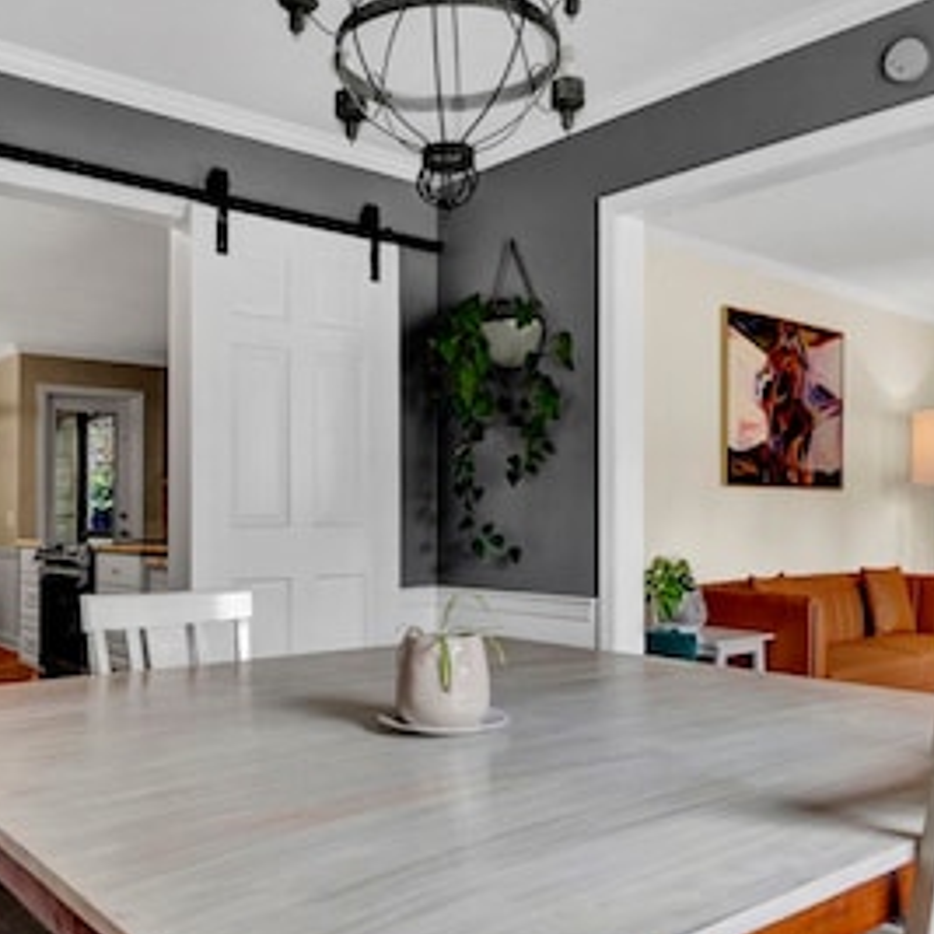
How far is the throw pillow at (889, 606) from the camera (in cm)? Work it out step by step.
Opposite edges: (889, 568), (889, 635)
Real size ≈ 37.4 cm
Size in the image = 635 − 568 = 67 px
Focal length ≈ 1020 px
Distance from the camera = focal length × real size ÷ size in the image = 1020 × 37.4 ÷ 67 = 569.4 cm
